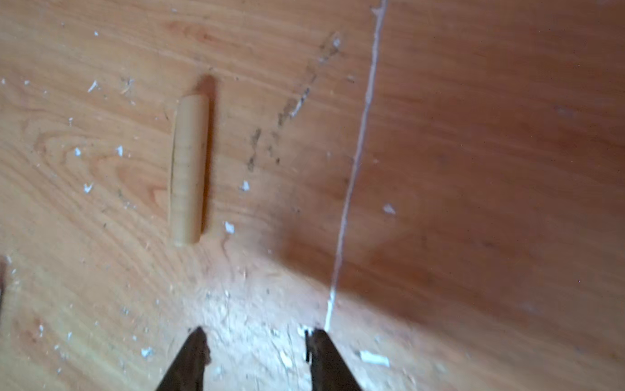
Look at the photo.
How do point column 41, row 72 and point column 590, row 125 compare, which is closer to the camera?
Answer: Point column 590, row 125
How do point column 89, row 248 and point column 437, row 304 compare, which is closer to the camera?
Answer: Point column 437, row 304
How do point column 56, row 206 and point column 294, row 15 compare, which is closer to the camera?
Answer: Point column 294, row 15
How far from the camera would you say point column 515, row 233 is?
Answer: 11.1 centimetres
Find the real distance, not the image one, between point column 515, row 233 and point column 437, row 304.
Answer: 3.2 centimetres
